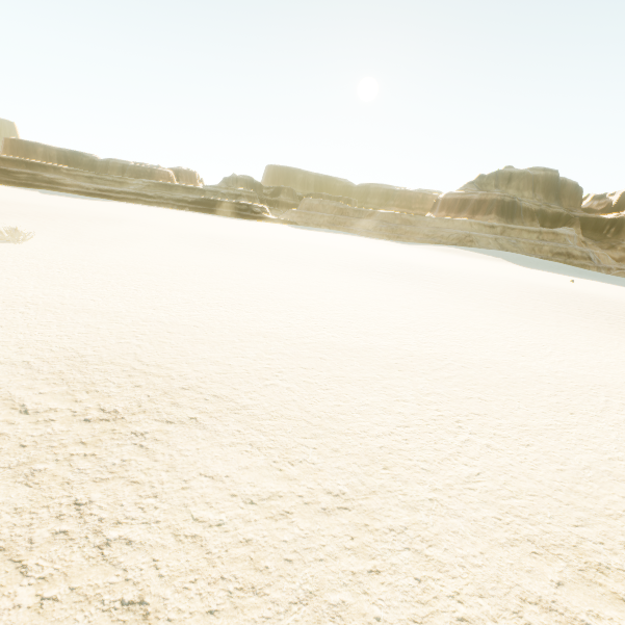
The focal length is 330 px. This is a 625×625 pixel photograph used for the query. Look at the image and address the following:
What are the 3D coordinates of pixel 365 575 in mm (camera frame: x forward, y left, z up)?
(3282, -525, -2617)

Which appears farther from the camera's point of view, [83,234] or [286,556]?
[83,234]

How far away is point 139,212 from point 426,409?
68.9m

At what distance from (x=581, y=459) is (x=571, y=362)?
21.1ft

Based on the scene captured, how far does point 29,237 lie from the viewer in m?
17.2

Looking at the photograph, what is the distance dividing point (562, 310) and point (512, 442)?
62.3 feet

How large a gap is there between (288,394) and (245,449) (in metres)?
1.76

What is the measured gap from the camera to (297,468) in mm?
4559

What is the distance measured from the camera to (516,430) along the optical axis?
6348mm

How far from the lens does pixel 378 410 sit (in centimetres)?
633

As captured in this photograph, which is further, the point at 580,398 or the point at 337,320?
the point at 337,320

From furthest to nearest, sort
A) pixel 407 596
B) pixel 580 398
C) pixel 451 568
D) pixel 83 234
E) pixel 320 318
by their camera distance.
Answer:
pixel 83 234
pixel 320 318
pixel 580 398
pixel 451 568
pixel 407 596

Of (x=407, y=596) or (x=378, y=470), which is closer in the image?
(x=407, y=596)

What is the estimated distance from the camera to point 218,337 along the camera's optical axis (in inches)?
343

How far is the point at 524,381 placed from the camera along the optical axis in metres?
8.76

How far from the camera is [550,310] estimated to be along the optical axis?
20044 millimetres

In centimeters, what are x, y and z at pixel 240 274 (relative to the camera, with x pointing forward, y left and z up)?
(1761, 381, 202)

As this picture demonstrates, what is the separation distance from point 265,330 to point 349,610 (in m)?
7.33

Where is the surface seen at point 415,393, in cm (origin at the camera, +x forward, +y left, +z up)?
(721, -222, -176)

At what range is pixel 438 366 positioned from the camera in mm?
8898

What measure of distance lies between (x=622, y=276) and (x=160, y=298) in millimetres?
90037

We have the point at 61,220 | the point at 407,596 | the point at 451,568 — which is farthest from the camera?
the point at 61,220

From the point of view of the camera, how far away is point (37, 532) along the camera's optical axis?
3215 mm
